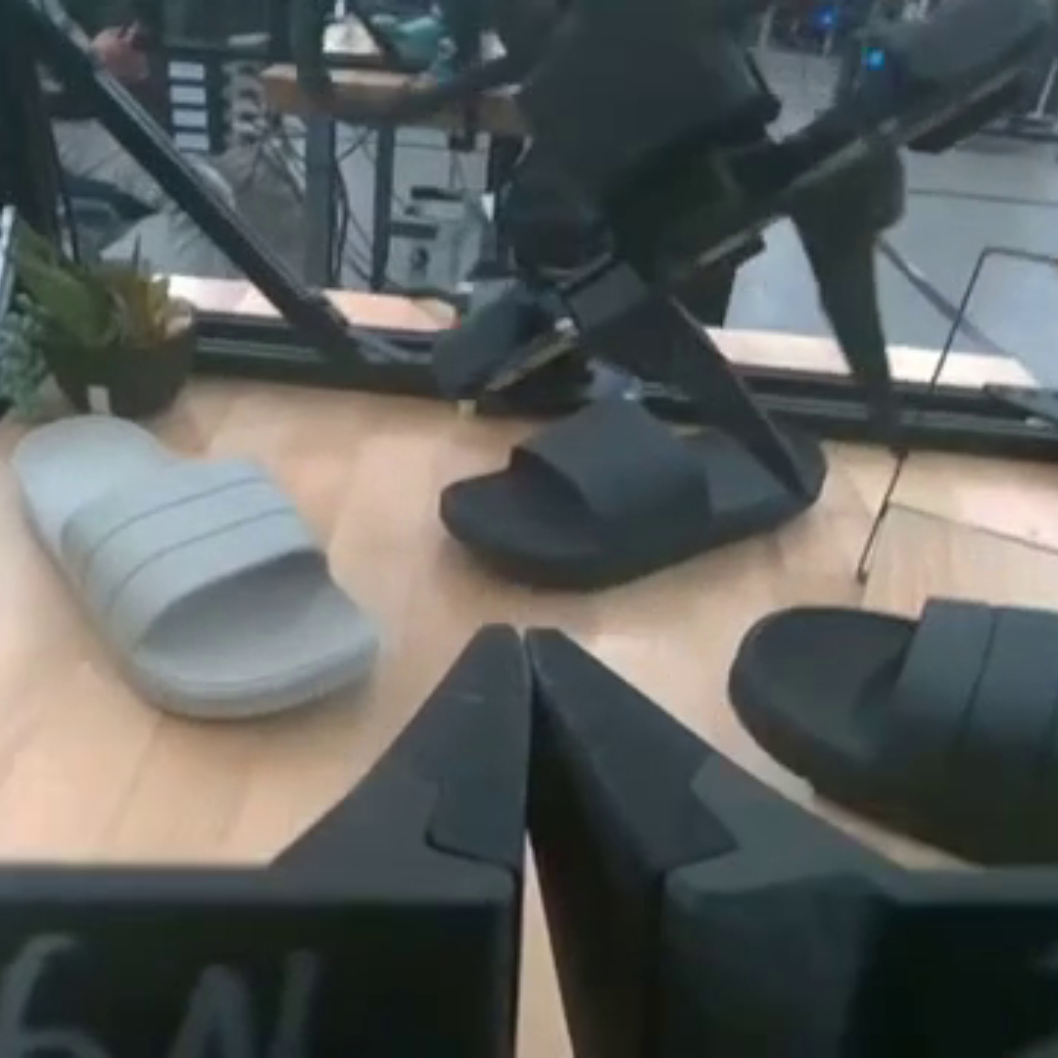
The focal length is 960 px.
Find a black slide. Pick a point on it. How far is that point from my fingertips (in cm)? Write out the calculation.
Where the fingertips would meet: pixel (529, 693), depth ~ 10.9 cm
Black slide: pixel (618, 498), depth ~ 48.5 cm
Ahead = object depth - fingertip depth = 48.5 - 10.9 = 37.6 cm
Right of the fingertips ~ 8.2 cm
Down from the fingertips ~ -3.5 cm
Distance = sqrt(ahead**2 + right**2 + down**2) = sqrt(37.6**2 + 8.2**2 + (-3.5)**2) = 38.6 cm
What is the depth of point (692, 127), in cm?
26.6
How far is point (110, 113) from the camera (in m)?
0.59
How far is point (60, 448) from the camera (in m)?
0.52
